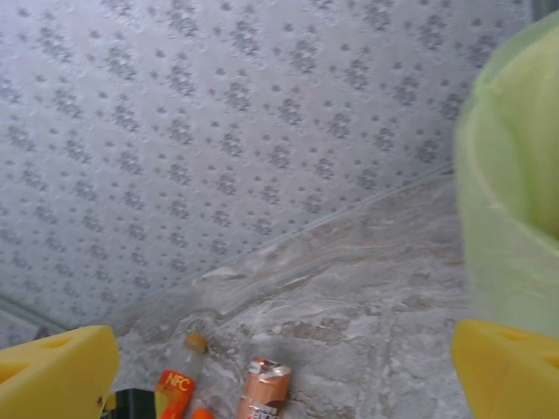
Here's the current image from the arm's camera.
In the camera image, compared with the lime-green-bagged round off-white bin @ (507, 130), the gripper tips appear lower.
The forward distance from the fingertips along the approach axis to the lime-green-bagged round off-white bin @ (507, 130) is 16.9 cm.
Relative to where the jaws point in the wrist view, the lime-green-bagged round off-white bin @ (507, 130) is 2.1 cm up.
